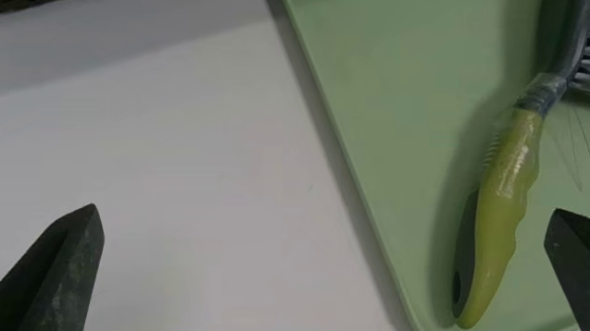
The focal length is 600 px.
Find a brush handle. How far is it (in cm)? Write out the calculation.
Position in the image: (501, 207)
Edge pixels: (464, 327), (529, 111)
Span in the image = sqrt((529 - 464)^2 + (327 - 111)^2) = 226 px
Physical span: about 11.6 cm
Distance = focal length * physical span / span in the image = 600 * 11.6 / 226 = 30.8 cm
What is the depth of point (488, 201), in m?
0.296
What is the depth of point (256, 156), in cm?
32.7
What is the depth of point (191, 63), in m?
0.340
